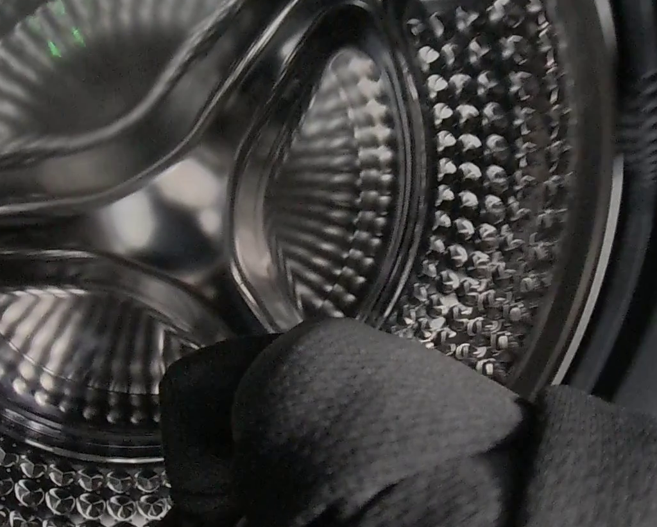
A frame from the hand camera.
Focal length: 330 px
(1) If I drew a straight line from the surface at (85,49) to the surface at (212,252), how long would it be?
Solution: 17.3 centimetres.
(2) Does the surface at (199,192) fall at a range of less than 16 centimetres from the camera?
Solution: No.
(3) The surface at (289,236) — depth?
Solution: 28.4 centimetres.
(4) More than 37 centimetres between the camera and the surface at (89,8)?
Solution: No.
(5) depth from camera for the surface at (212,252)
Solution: 24.3 centimetres.
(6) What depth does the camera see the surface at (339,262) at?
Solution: 34.4 centimetres.
